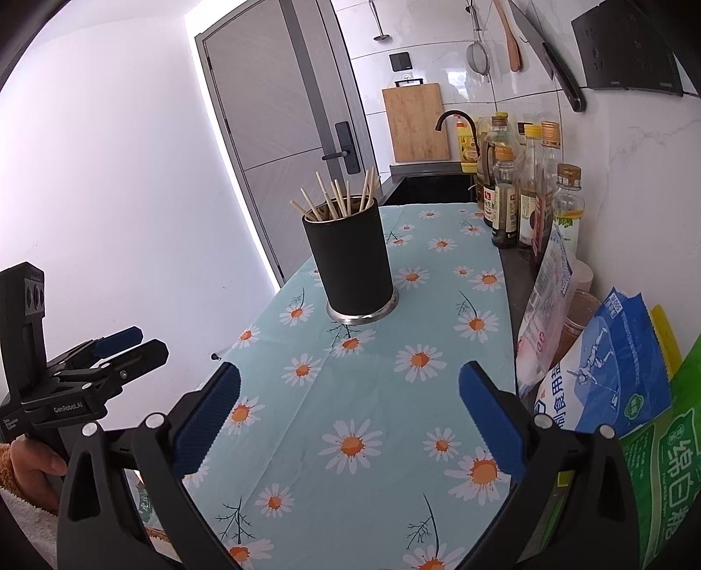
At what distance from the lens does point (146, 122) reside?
3.026 ft

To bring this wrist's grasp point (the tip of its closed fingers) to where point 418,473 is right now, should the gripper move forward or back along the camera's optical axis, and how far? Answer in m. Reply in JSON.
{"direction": "forward", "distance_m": 0.075}

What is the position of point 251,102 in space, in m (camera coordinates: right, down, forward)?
(-0.559, -1.079, 1.191)

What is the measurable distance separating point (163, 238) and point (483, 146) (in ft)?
4.83

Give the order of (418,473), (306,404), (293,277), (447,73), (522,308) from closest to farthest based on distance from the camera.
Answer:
1. (418,473)
2. (306,404)
3. (522,308)
4. (293,277)
5. (447,73)

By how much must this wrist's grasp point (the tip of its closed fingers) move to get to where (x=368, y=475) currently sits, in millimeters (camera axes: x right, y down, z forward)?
(18, 141, 85)

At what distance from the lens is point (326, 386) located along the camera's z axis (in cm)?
31.9

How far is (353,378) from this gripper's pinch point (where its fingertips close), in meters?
0.20

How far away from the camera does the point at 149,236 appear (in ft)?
3.61

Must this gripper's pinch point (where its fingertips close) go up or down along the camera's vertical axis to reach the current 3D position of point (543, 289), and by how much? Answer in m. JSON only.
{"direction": "up", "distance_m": 0.038}

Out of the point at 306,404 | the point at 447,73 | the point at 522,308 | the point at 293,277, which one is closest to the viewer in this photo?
the point at 306,404

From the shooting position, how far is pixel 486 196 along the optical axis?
20.63 inches

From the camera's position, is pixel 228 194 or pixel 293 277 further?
pixel 228 194

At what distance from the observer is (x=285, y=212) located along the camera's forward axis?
1.60m

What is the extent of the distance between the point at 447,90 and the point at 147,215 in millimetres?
1554

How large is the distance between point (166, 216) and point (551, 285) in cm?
158.7

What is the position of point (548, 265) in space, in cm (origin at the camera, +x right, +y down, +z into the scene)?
(20.7, -2.6, 22.2)

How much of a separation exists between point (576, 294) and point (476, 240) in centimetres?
31.7

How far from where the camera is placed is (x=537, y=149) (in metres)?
0.31

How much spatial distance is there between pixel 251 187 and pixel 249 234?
340 mm

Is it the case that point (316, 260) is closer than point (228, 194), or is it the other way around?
point (316, 260)

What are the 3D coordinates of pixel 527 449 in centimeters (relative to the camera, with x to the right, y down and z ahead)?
(5.1, 4.5, 5.4)

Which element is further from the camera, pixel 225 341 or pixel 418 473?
pixel 225 341

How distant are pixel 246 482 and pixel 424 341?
0.28m

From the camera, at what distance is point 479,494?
0.547 feet

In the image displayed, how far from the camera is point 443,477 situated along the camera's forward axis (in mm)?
193

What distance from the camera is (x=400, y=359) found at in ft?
1.07
